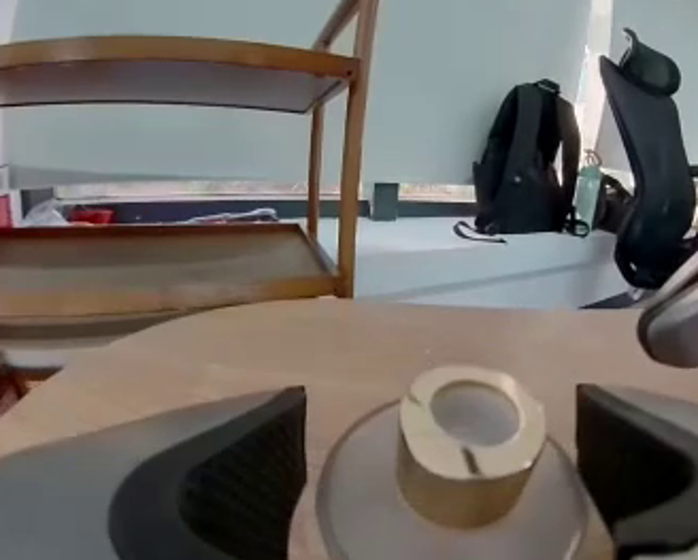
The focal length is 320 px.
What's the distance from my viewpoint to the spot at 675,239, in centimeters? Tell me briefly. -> Roughly 69.7 centimetres.
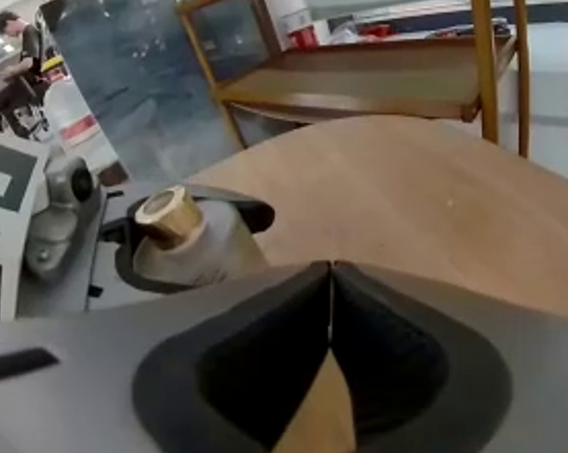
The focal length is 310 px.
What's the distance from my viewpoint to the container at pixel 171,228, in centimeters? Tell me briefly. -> Roughly 16.7 centimetres.
